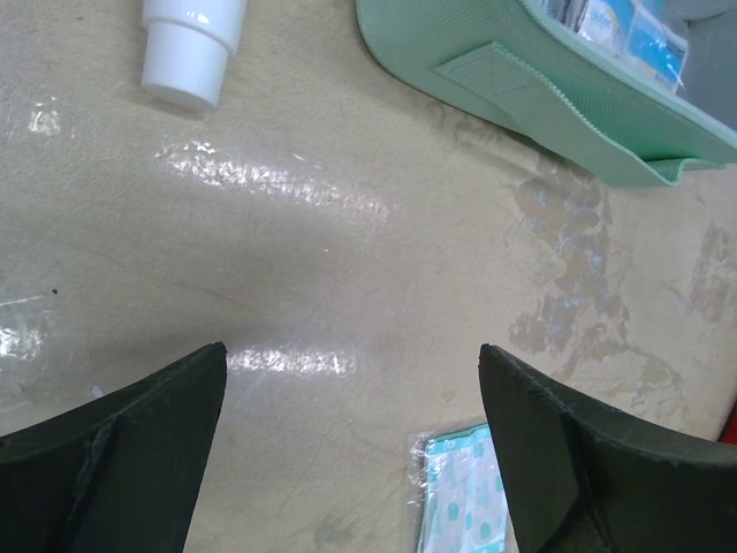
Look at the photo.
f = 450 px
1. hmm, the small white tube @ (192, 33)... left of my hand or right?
Left
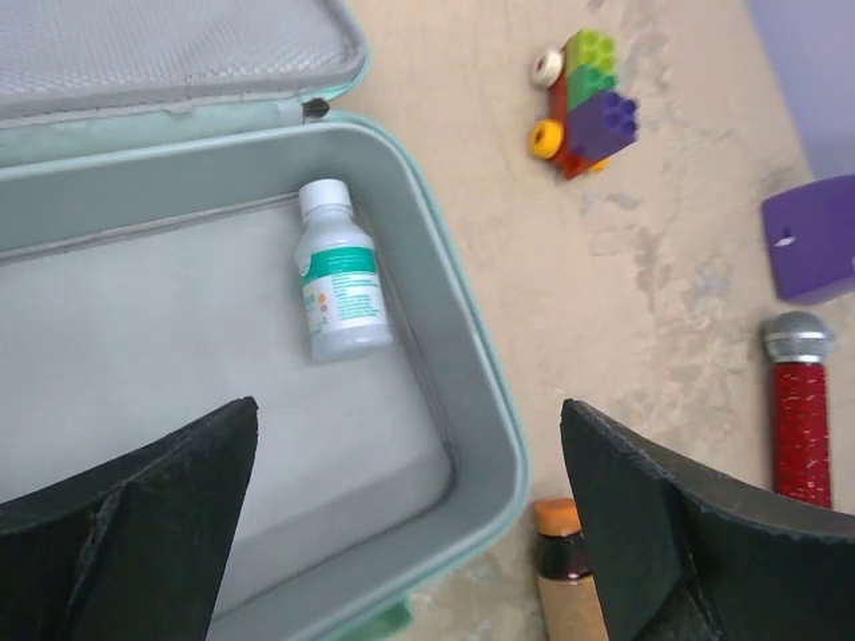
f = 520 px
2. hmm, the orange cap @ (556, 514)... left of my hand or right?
Right
